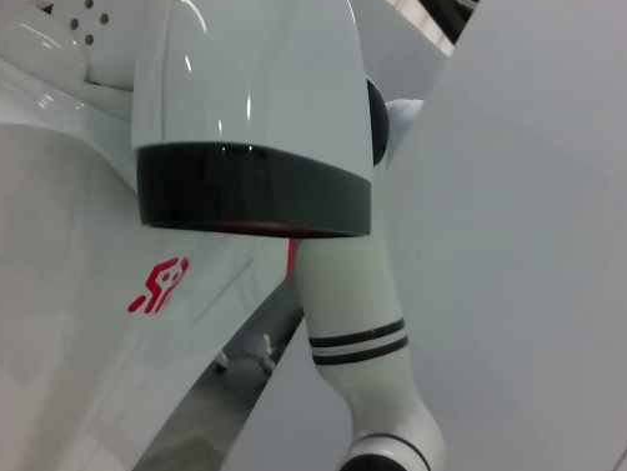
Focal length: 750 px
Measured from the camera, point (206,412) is 285.2 cm away.
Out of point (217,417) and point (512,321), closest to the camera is point (512,321).
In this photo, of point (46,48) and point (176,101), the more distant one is point (46,48).
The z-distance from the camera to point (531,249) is 82.7 cm.
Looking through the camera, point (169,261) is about 30.6 cm away.
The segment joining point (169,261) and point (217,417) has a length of 266.7 cm.
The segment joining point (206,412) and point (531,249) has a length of 222.3 cm.
